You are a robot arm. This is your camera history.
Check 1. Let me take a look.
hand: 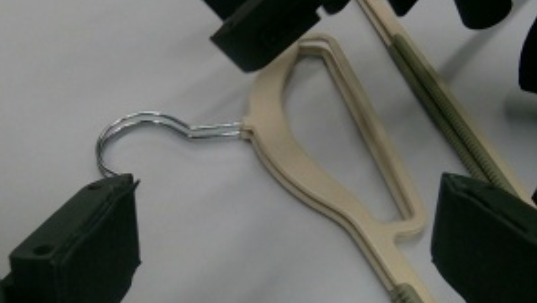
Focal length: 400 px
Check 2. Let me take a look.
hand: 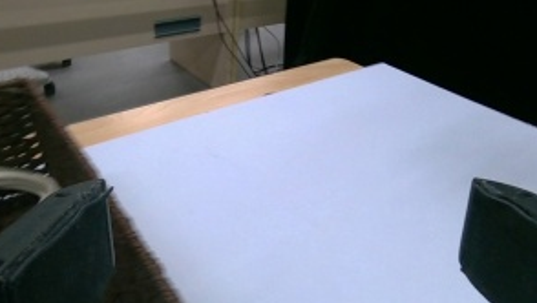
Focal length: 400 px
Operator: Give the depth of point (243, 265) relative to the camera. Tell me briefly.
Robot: 33.2 cm, roughly.
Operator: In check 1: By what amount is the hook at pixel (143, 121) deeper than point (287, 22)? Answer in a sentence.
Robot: The hook at pixel (143, 121) is farther by 6.4 cm.
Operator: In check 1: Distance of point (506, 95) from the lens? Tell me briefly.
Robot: Roughly 27.6 cm.
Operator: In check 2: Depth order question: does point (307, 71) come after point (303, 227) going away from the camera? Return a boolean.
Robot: true
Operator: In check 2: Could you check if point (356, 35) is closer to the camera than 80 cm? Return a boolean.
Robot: false
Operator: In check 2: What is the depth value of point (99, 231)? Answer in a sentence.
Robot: Point (99, 231) sits about 8.4 cm away.
